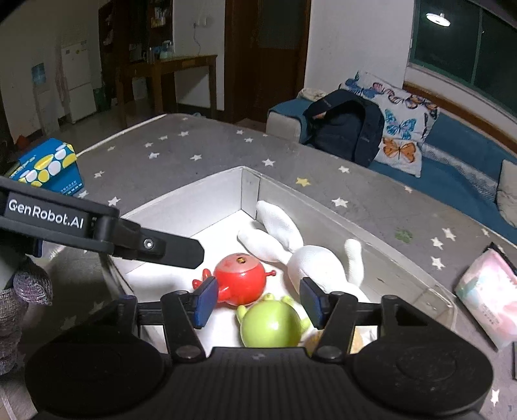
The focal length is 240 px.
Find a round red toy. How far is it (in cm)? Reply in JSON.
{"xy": [241, 279], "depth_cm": 19.7}
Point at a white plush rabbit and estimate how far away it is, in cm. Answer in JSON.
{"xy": [317, 258], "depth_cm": 20.9}
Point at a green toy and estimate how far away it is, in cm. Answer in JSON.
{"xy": [271, 325], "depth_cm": 16.4}
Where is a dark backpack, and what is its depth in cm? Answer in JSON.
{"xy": [346, 126], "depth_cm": 107.9}
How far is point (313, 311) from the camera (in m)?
0.104
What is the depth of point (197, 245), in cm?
14.4
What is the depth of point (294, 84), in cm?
200.4
